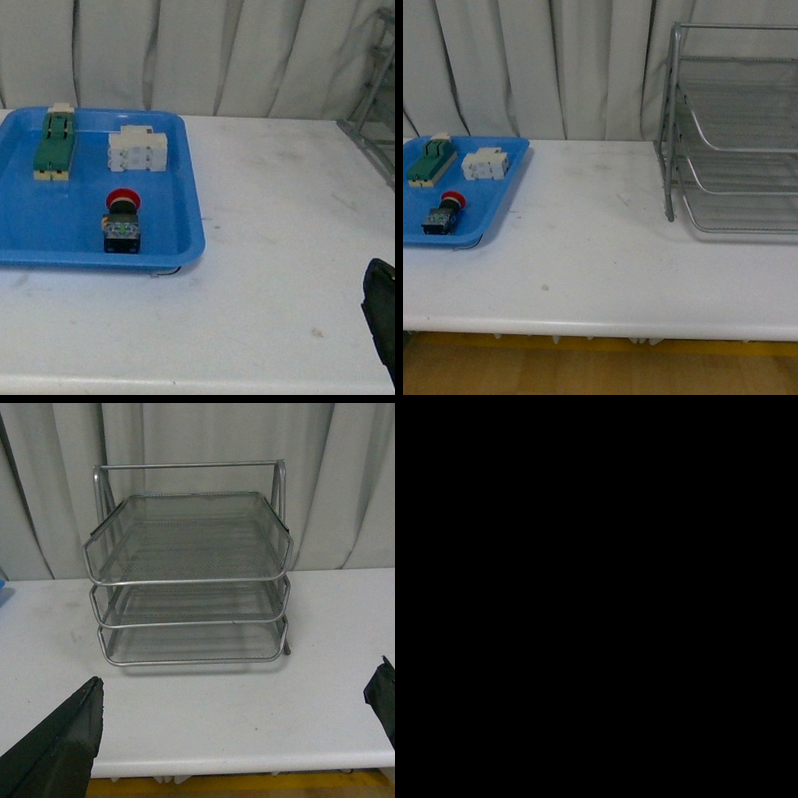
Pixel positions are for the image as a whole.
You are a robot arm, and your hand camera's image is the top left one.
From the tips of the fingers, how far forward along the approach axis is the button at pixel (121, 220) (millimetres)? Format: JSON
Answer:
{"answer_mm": 292}
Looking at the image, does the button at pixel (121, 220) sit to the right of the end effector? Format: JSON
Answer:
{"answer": false}
